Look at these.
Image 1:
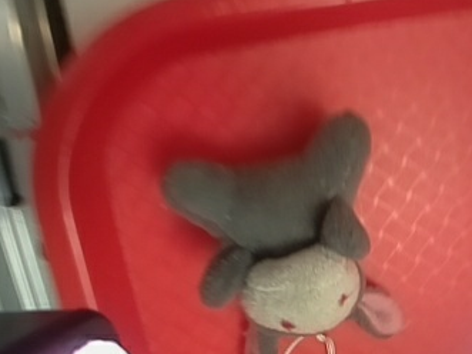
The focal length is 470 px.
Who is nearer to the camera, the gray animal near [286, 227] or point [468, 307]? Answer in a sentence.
That would be the gray animal near [286, 227].
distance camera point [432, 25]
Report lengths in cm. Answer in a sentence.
It's about 15.7 centimeters away.
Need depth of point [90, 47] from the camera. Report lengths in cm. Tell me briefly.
About 14.8 centimeters.
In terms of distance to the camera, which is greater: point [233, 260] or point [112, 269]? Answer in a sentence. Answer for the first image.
Point [112, 269] is more distant.
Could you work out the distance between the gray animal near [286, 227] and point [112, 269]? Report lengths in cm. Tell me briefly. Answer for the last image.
Approximately 6.4 centimeters.
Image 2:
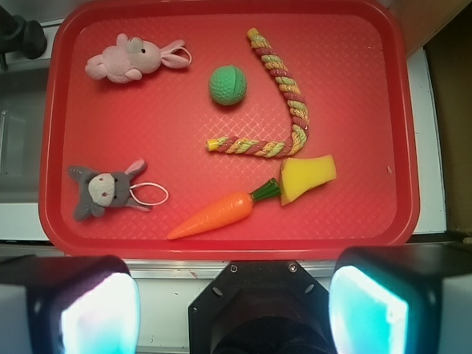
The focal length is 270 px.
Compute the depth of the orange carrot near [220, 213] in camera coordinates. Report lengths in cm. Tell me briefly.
27.9 centimeters, roughly.
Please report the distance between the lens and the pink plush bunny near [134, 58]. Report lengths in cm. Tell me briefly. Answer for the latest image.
Somewhere near 28.9 centimeters.
